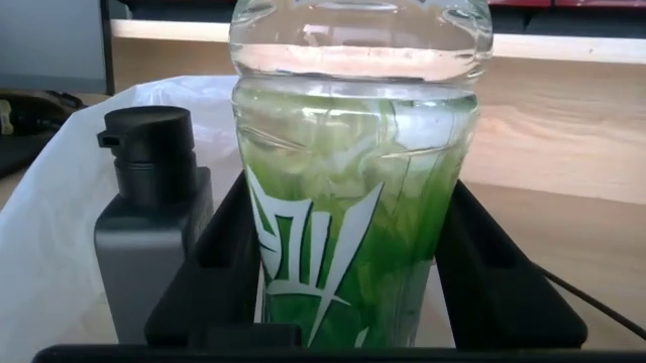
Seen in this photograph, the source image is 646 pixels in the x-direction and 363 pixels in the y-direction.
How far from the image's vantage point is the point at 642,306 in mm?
236

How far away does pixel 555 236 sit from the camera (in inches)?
12.36

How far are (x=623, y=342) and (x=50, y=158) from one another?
354 mm

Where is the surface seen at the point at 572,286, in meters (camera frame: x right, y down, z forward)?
(0.192, 0.083, 0.249)

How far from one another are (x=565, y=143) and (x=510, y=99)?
0.091 m

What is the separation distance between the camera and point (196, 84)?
223mm

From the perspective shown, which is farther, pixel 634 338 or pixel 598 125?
pixel 598 125

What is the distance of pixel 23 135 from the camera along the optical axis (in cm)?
53.1

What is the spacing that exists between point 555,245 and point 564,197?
12.9cm

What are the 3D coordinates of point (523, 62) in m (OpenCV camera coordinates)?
(0.233, -0.134, 0.377)

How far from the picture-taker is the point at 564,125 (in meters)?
0.397

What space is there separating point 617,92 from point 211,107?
17.27 inches

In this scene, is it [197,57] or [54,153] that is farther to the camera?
[197,57]

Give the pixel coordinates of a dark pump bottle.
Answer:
(151, 242)

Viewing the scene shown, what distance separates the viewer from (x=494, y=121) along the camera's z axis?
41.3cm

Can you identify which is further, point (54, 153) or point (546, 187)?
point (546, 187)

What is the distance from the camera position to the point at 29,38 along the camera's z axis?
0.353 m

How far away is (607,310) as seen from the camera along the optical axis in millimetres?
225

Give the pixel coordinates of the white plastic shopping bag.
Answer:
[50, 232]
